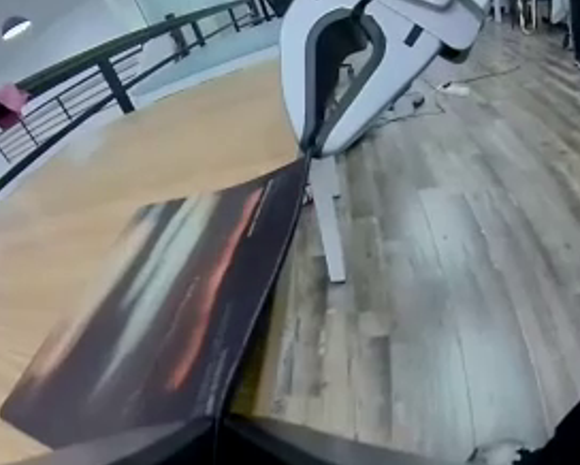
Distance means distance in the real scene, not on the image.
**What's the as-the-crow-flies distance from the spot at pixel 248,45 to the spot at pixel 397,274? Round it.**
Around 46 inches, point to point.

**How much distance separates the camera from the spot at pixel 5,284? Round it.**
I'd say 11 inches.

**distance from the spot at pixel 378,408 to the spot at pixel 156,389? Round it.**
About 34 inches.

